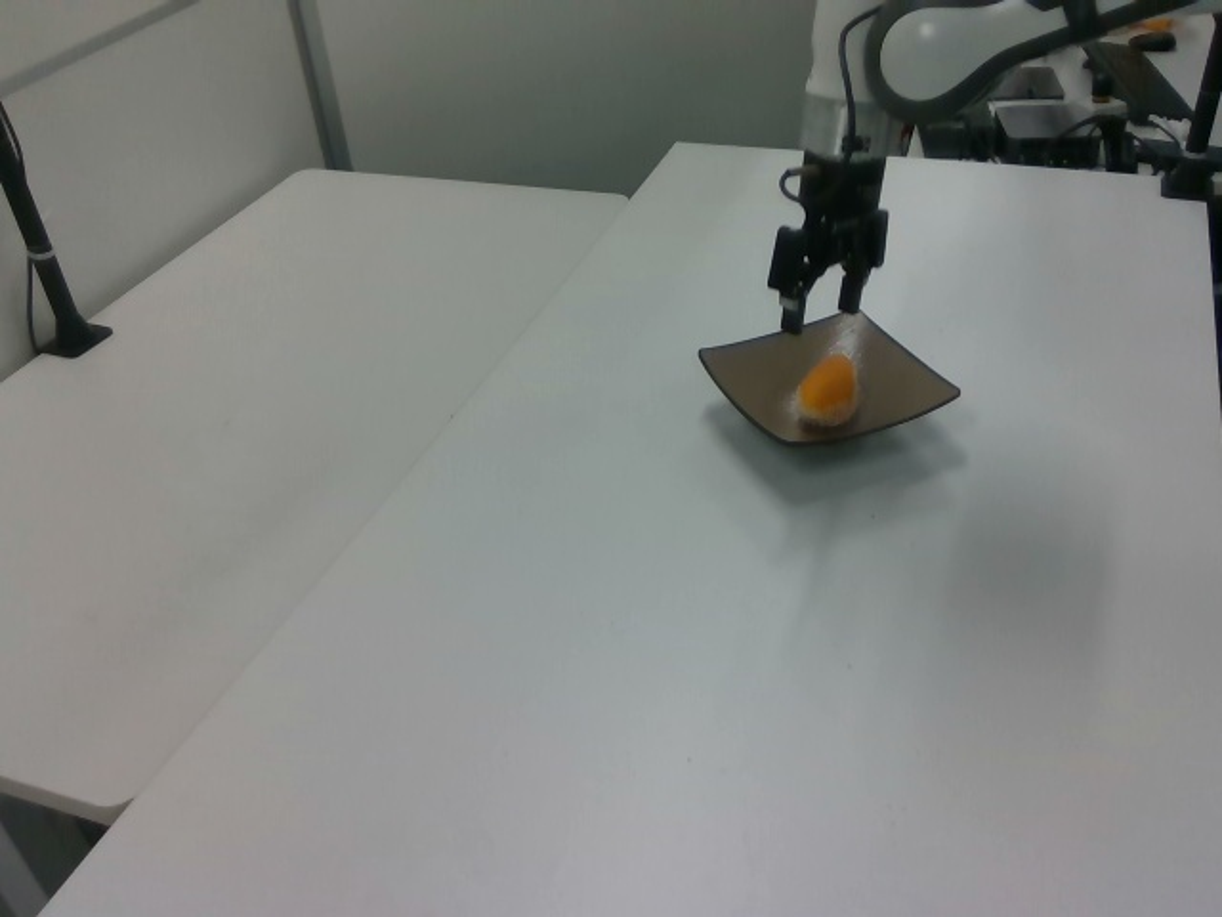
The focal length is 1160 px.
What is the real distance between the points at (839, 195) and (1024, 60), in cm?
22.1
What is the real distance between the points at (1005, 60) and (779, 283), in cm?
28.4
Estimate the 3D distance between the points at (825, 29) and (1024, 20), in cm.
19.5
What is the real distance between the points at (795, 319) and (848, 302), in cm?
9.6
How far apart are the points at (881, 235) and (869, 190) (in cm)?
9.5
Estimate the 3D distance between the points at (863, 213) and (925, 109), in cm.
16.4
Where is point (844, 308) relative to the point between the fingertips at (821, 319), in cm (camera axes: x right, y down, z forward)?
2.8, -1.5, 2.9
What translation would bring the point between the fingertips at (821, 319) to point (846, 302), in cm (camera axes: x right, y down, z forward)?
3.0, -2.0, 2.5
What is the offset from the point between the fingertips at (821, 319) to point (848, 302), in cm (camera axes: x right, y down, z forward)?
3.1, -2.0, 2.4
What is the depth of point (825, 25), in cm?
100.0
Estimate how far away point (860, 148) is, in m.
1.027
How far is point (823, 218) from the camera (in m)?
1.070
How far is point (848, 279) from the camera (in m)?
1.163
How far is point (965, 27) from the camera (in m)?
0.868
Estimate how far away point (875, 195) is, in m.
1.066
